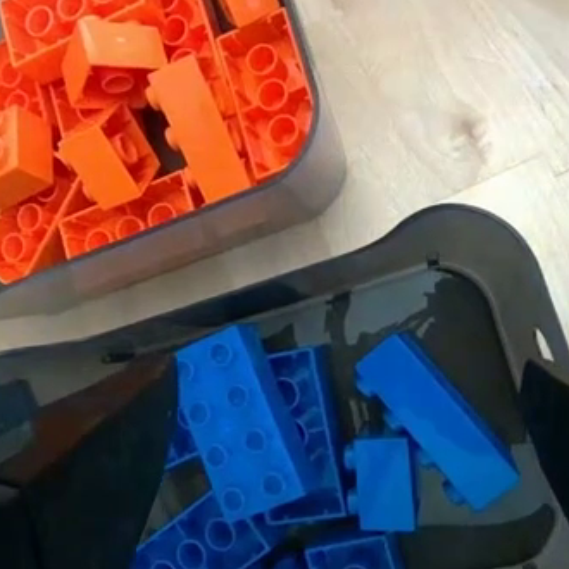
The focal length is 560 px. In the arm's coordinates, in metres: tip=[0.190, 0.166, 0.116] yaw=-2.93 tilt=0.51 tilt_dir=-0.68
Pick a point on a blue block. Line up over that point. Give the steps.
Blue block: pixel (399, 378)
Spot straight below the gripper: (433, 335)
Offset right in the picture ≈ -0.008 m
Offset up in the picture ≈ -0.013 m
Picture right, in the arm's axes = (cos(yaw), sin(yaw)) = (cos(-2.93), sin(-2.93)) = (-0.978, -0.210)
Picture up, in the arm's axes = (-sin(yaw), cos(yaw)) = (0.210, -0.978)
Move = offset right × picture right + offset up × picture up = -0.008 × (-0.978, -0.210) + (-0.013) × (0.210, -0.978) = (0.005, 0.014) m
New position = tip + move = (0.190, 0.166) + (0.005, 0.014) = (0.195, 0.180) m
Distance to move = √(0.005² + 0.014²) = 0.015 m
Lined up to begin with (within 0.02 m)? 0.015 < 0.02, so yes
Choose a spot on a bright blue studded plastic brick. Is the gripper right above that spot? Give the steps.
Bright blue studded plastic brick: pixel (383, 502)
Spot straight below the gripper: (433, 335)
Offset right in the picture ≈ -0.013 m
Offset up in the picture ≈ -0.057 m
Picture right, in the arm's axes = (cos(yaw), sin(yaw)) = (cos(-2.93), sin(-2.93)) = (-0.978, -0.210)
Picture up, in the arm's axes = (-sin(yaw), cos(yaw)) = (0.210, -0.978)
Move = offset right × picture right + offset up × picture up = -0.013 × (-0.978, -0.210) + (-0.057) × (0.210, -0.978) = (0.001, 0.058) m
New position = tip + move = (0.190, 0.166) + (0.001, 0.058) = (0.191, 0.224) m
Distance to move = √(0.001² + 0.058²) = 0.058 m
Lined up (within 0.02 m)? 0.058 ≥ 0.02, so no
